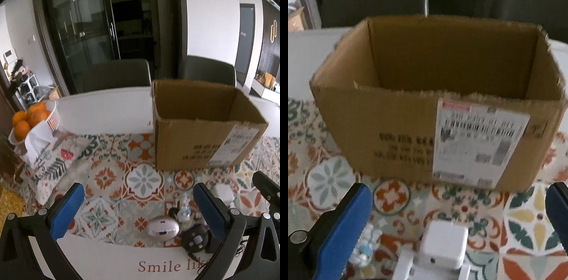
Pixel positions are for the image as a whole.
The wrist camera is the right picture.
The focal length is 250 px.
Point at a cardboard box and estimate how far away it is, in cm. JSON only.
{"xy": [439, 119], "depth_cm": 20.6}
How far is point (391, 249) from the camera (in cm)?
24.7
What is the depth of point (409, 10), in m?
0.622
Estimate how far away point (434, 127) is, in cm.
21.5
